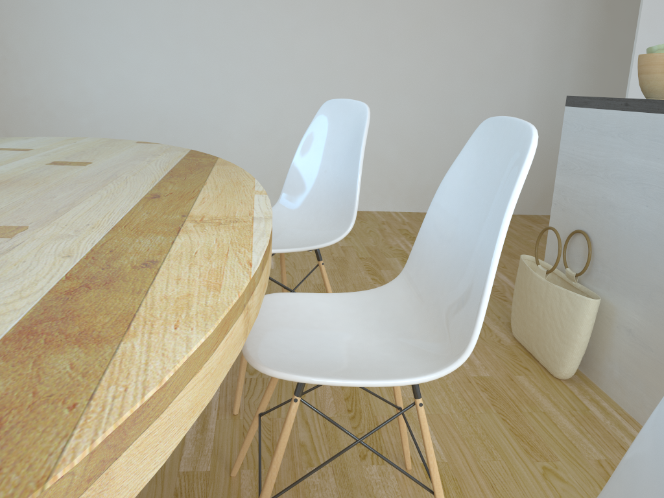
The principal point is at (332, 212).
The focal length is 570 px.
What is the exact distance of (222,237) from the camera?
80 centimetres

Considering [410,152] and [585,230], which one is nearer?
[585,230]

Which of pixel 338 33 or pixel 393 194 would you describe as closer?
pixel 338 33

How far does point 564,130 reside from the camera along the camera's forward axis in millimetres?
2178

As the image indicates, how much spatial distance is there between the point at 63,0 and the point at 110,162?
10.1 ft

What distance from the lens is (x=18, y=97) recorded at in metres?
4.00

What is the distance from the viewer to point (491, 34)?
4.31m

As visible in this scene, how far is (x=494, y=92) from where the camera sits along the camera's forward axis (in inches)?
174

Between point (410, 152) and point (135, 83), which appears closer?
point (135, 83)

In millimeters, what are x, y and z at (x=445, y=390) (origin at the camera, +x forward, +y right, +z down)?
(1852, 365, 574)

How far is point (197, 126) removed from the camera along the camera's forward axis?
419 cm

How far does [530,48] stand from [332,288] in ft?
9.04

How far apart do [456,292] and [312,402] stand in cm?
82

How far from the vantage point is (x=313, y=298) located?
1.30m

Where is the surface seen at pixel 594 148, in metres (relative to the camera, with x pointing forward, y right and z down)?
(1.98, 0.91, -0.22)

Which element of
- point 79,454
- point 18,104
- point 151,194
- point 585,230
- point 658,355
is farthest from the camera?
point 18,104

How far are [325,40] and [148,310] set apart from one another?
388 cm

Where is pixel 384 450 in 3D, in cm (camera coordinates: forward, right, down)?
(153, 14, 63)

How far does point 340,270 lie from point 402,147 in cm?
170

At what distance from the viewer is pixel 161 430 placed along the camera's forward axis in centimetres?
42

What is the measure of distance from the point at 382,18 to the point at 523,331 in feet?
9.09

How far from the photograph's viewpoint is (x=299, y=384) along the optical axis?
102cm

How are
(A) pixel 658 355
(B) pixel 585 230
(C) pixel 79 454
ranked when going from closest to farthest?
(C) pixel 79 454, (A) pixel 658 355, (B) pixel 585 230
